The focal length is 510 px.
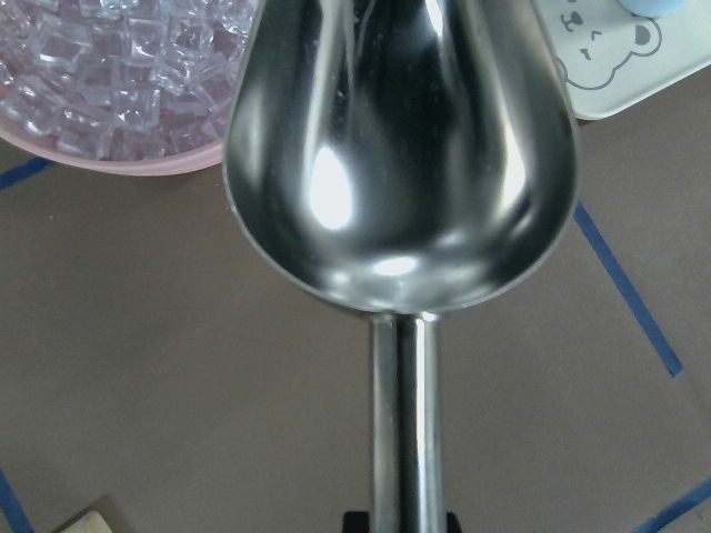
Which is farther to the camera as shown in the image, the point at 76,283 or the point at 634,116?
the point at 634,116

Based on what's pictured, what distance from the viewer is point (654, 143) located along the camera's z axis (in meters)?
0.35

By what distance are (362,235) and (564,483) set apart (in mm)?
293

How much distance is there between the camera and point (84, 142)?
0.26 meters

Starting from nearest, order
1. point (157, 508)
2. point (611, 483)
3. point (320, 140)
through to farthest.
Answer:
point (320, 140) < point (157, 508) < point (611, 483)

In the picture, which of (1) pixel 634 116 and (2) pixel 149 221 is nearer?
(2) pixel 149 221

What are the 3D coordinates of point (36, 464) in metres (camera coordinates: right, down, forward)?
(-0.191, 0.119, 0.304)

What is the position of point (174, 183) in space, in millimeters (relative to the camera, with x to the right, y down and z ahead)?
(-116, -52, 328)

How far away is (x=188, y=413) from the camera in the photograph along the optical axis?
0.31 metres

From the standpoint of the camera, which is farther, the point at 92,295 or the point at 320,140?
the point at 92,295

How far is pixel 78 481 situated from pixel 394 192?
0.975 feet

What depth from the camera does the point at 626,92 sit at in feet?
1.17

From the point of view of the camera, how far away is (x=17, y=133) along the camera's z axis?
242 millimetres

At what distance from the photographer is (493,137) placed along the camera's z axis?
114mm

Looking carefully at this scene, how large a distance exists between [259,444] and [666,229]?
0.995 feet

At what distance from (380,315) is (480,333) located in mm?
254

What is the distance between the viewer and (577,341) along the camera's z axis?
13.22 inches

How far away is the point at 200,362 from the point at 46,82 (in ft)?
0.58

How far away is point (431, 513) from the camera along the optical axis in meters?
0.10

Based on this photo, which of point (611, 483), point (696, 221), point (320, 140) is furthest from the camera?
point (696, 221)

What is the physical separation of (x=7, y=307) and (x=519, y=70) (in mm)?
321

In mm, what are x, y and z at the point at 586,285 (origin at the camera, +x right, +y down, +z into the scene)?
(152, 14, 340)

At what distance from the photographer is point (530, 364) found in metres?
0.33
